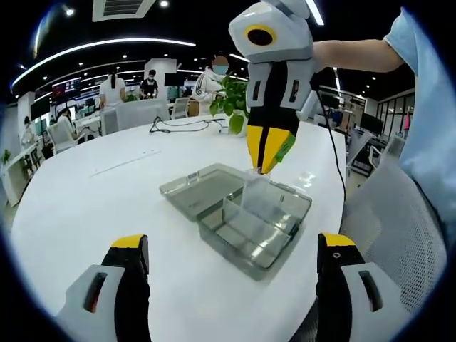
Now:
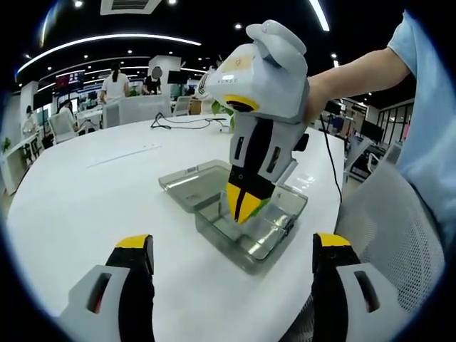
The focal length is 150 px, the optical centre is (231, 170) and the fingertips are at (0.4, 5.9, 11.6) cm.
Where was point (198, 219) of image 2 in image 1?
[201, 228]
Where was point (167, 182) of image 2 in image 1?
[169, 190]
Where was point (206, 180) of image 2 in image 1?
[208, 186]
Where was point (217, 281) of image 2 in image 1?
[223, 289]
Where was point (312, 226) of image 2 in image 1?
[317, 228]
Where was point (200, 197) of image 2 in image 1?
[203, 204]
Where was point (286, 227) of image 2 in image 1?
[291, 232]
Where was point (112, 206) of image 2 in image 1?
[115, 217]
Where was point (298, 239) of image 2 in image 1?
[303, 242]
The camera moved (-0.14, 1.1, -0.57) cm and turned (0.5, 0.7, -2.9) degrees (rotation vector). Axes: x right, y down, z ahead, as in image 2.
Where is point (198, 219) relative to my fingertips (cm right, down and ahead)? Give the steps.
In image 1: (201, 228)
Lens distortion: small
Without the rotation = (201, 228) rotated by (-0.5, -0.7, 2.9) degrees = (196, 228)
Parallax in y = 228 - 219 = 9 px, too small to triangulate
Depth ≈ 19.3 cm
Right of the camera ≈ -4.5 cm
Down from the camera ≈ 6.7 cm
From the fingertips = (right, down, depth) - fingertips = (-4.5, 6.7, 19.3) - (0.4, 5.9, 11.6) = (-4.9, 0.8, 7.7) cm
Between the fingers? no
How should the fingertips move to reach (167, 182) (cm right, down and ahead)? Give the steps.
In image 1: (169, 190)
Lens distortion: small
Without the rotation = (169, 190) rotated by (-0.5, -0.7, 2.9) degrees = (166, 188)
Parallax in y = 188 - 182 = 6 px, too small to triangulate
Depth ≈ 26.6 cm
Right of the camera ≈ -12.1 cm
Down from the camera ≈ 2.4 cm
From the fingertips = (right, down, depth) - fingertips = (-12.1, 2.4, 26.6) - (0.4, 5.9, 11.6) = (-12.5, -3.5, 15.0) cm
Between the fingers? no
